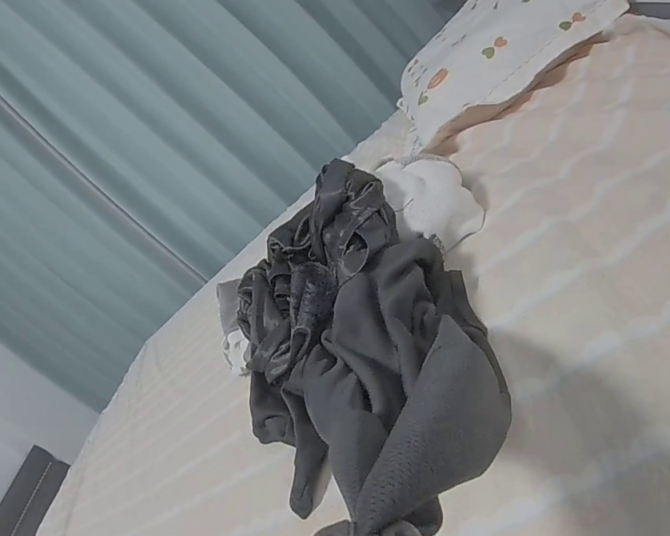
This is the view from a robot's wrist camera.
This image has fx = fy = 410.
Pixel (22,177) is at a depth of 1.8 meters.
Pixel (609,212) is at a depth of 0.3 meters.
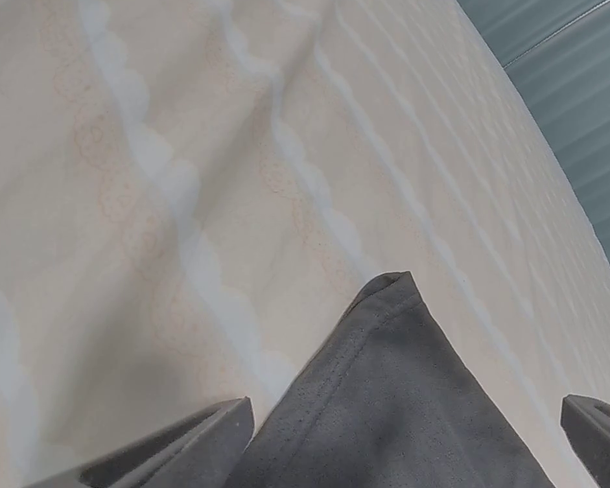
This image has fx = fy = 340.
Pixel (553,76) is at a depth of 1.0 meters.
Pixel (524,124) is at a depth of 0.7 meters.
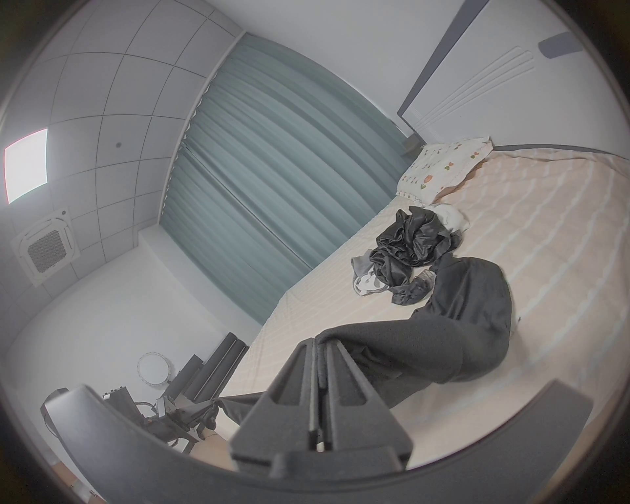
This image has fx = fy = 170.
Pixel (192,124) is at a depth of 1.6 meters.
Pixel (401,164) is at a depth of 1.4 meters.
